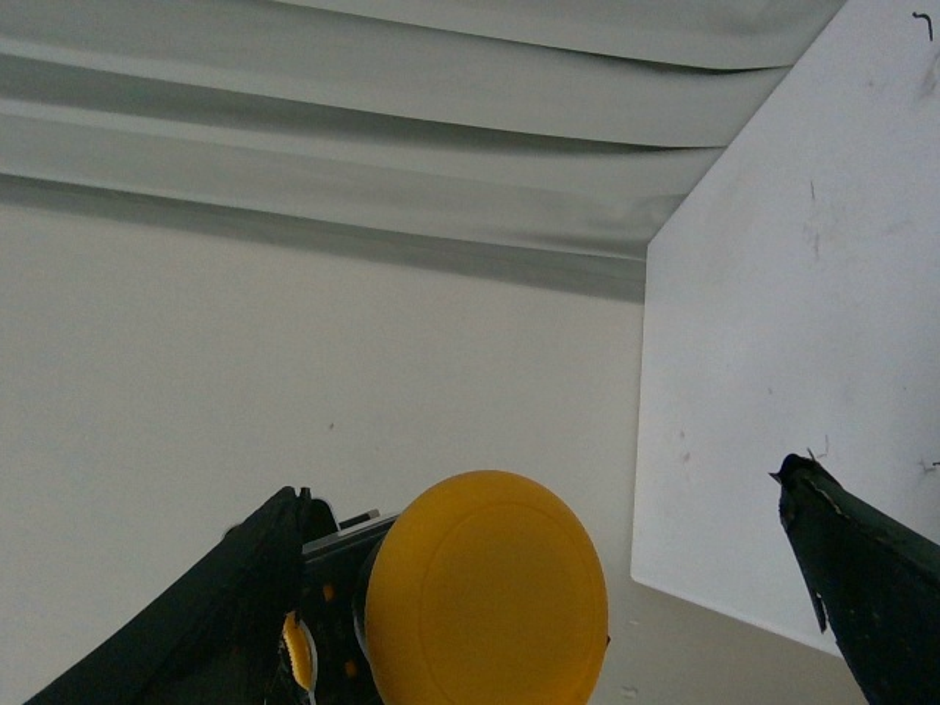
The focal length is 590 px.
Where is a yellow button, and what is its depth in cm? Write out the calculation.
Pixel: (488, 595)
Opposite edges: (369, 587), (604, 587)
Size in the image = 604 - 369 = 235 px
True size ≈ 3.5 cm
Distance = focal length · true size / size in the image = 590 · 3.5 / 235 = 8.8 cm
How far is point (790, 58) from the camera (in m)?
0.518
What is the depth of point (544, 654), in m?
0.084
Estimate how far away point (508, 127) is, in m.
0.606
